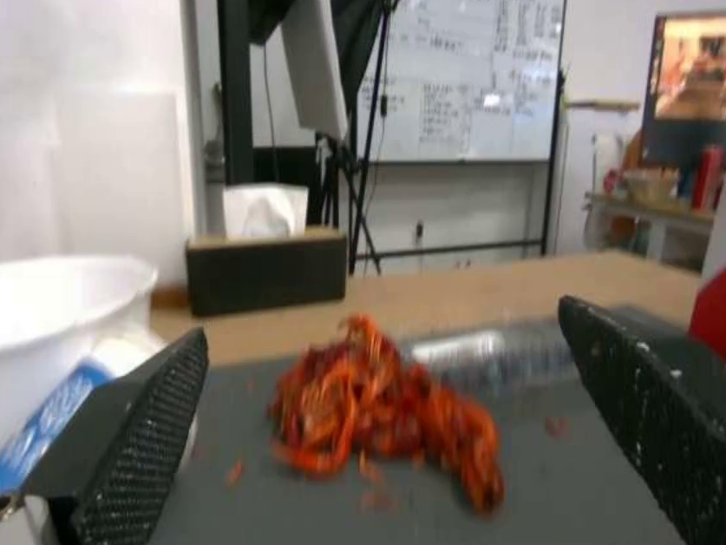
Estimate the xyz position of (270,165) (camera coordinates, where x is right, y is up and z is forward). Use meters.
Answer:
(-0.585, 0.500, 2.636)

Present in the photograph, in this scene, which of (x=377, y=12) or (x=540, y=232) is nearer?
(x=377, y=12)

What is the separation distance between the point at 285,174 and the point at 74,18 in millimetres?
2041

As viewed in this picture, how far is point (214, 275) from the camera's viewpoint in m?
0.565

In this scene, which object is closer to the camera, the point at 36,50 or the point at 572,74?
the point at 36,50

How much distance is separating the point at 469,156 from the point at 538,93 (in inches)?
23.48

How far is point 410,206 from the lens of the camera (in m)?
2.974

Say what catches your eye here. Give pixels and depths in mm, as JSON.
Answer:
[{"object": "red scraps", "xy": [381, 416], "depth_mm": 336}]

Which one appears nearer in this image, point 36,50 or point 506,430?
point 506,430

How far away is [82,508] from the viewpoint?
0.210 ft

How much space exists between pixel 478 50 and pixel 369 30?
1614mm

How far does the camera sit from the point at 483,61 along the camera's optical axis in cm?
274.5

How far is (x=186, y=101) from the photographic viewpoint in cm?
62.3

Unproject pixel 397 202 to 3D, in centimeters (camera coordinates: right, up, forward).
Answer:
(23.5, 35.5, 293.1)

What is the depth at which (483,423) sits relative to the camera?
1.078 feet

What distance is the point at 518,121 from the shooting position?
292.6 cm

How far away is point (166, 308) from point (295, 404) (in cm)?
34.3

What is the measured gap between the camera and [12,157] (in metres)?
0.554
